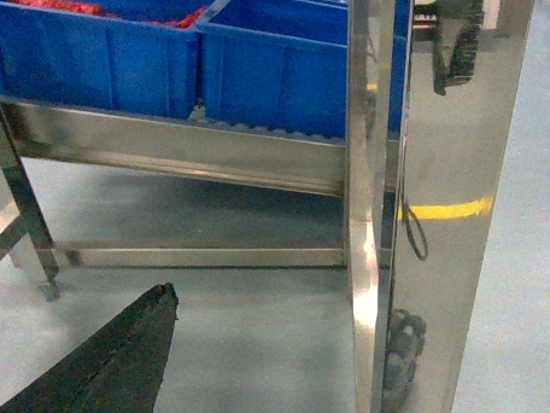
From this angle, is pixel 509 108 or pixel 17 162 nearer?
pixel 509 108

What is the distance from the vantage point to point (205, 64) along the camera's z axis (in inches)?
32.87

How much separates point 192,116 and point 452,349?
0.736 meters

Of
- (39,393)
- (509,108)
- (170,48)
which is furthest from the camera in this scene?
(170,48)

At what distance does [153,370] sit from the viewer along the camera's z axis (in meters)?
0.097

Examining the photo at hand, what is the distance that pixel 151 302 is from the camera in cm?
9.7

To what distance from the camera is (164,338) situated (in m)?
0.102

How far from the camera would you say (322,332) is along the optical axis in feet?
2.753

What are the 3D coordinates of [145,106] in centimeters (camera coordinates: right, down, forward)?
(-23.2, -18.0, 88.9)

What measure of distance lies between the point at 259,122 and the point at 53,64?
1.192ft

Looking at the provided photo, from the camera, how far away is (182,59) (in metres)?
0.828

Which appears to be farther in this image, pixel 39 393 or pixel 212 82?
pixel 212 82

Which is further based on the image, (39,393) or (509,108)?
(509,108)

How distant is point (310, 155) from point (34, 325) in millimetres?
570

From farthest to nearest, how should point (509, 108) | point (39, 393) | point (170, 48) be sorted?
point (170, 48) > point (509, 108) > point (39, 393)

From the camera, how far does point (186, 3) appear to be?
1.087 m

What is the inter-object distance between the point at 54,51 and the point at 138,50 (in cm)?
14.2

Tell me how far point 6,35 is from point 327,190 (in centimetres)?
60.3

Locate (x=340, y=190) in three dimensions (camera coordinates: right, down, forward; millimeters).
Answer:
(124, -31, 904)

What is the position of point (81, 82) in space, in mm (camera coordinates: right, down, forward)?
(-337, -217, 871)

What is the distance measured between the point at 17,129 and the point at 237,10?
1.589 feet

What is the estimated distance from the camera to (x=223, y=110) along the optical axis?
88.1 cm

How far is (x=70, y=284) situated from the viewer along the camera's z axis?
0.979m
